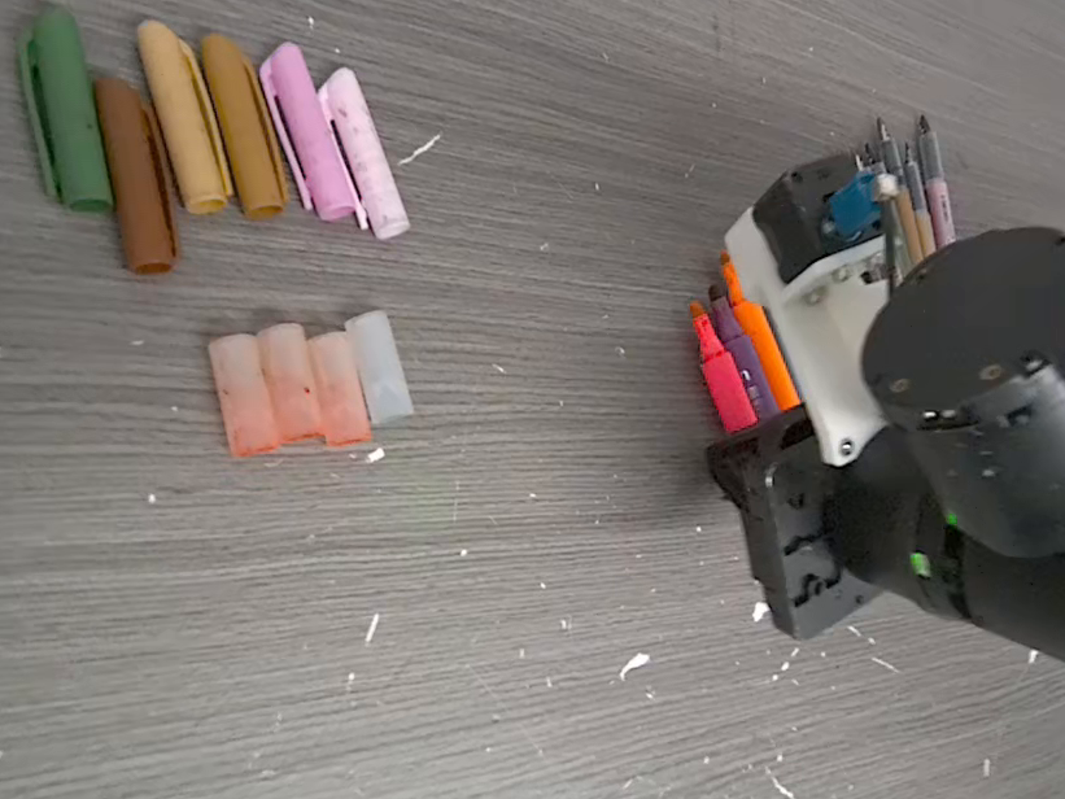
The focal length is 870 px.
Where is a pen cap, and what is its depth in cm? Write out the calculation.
Position in the image: (53, 47)
Edges: (43, 11), (80, 210)
Apparent size = √((80 - 43)² + (210 - 11)²) = 202 px
Actual size ≈ 6.0 cm
Depth = focal length · actual size / apparent size = 870 · 6.0 / 202 = 25.8 cm
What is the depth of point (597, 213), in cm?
39.5
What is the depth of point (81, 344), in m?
0.27
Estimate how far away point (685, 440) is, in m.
0.40
